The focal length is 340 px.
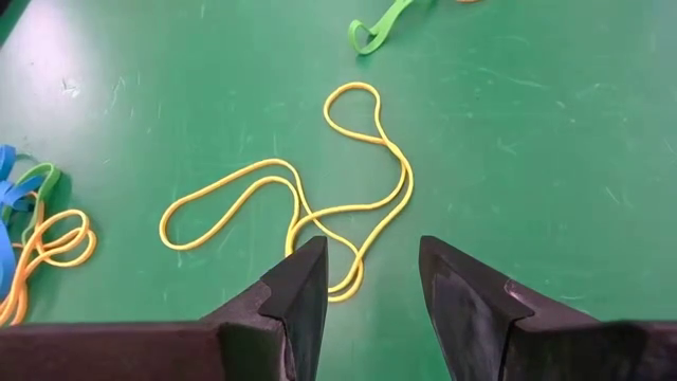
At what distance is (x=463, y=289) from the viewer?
0.244ft

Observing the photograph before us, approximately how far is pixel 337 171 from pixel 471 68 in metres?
0.098

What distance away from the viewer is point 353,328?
0.153m

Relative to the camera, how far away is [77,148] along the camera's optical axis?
23.3 centimetres

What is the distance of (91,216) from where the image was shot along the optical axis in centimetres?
20.8

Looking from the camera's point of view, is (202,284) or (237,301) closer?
(237,301)

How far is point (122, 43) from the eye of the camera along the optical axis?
0.271 metres

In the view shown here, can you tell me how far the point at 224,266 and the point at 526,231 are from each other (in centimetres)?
14.8

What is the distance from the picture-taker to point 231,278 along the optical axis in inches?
6.84

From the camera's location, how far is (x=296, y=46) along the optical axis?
0.756 ft

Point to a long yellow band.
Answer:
(314, 215)

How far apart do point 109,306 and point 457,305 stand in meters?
0.186

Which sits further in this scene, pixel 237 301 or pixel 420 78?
pixel 420 78

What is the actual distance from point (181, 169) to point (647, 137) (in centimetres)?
24.8

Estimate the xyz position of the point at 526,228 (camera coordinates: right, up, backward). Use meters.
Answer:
(0.084, -0.016, -0.155)

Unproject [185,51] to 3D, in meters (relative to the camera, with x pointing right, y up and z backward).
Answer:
(-0.115, 0.105, -0.251)

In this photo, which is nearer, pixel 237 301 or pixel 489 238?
pixel 237 301

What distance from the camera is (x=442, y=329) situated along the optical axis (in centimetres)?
8.7
